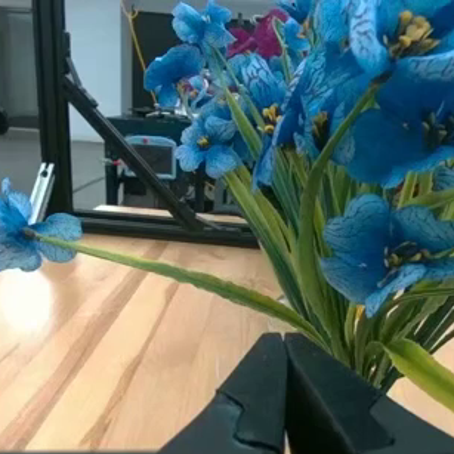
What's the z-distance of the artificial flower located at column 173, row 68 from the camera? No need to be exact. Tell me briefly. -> Approximately 0.26 meters.
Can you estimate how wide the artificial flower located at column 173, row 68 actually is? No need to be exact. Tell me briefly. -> Around 0.02 meters, I'd say.
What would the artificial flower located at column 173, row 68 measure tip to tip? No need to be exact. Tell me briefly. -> About 0.03 meters.
